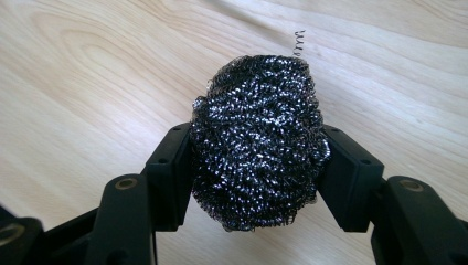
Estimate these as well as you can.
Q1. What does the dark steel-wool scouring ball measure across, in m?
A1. Approximately 0.043 meters.

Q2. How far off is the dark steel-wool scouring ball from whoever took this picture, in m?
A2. Its depth is about 0.069 meters.

